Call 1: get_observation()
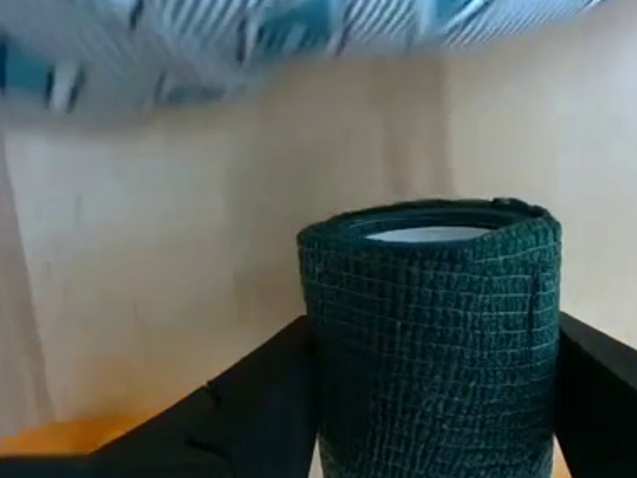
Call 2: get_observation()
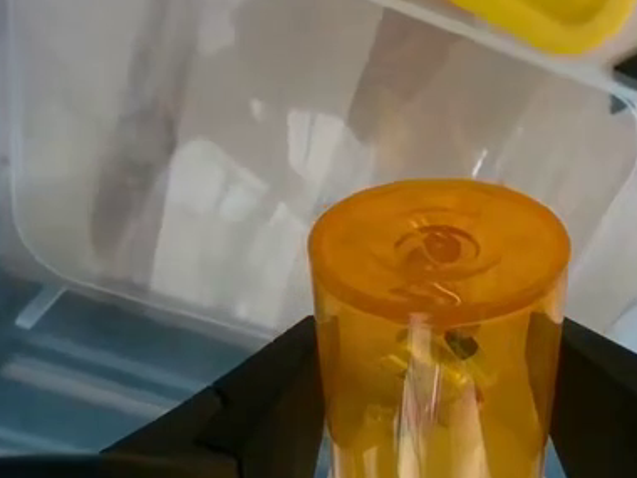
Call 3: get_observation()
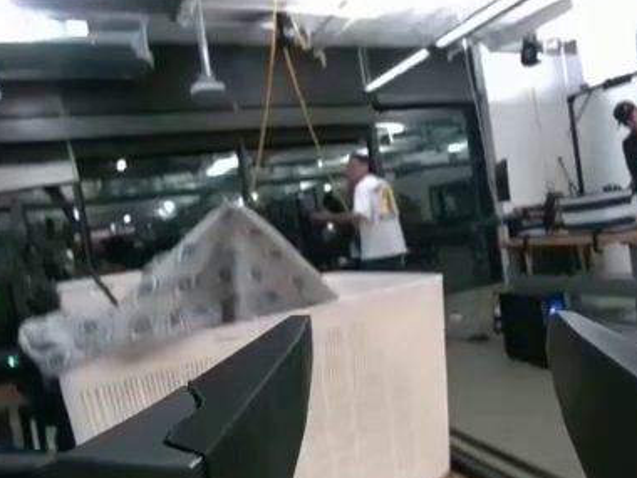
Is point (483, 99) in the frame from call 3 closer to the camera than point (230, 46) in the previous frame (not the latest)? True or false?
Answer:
False
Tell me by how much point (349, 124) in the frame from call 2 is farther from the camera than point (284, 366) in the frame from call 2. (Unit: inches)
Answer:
3.0
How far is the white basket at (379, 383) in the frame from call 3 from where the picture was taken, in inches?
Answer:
20.8
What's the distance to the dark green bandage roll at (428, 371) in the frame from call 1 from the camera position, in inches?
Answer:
3.3
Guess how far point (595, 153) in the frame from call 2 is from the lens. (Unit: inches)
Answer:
5.8
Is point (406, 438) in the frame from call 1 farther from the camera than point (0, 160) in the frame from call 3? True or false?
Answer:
False
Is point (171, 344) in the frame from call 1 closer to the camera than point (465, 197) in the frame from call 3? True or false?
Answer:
True
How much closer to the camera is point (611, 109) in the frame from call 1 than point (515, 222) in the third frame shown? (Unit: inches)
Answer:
145.8
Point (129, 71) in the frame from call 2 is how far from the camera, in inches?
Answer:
6.3
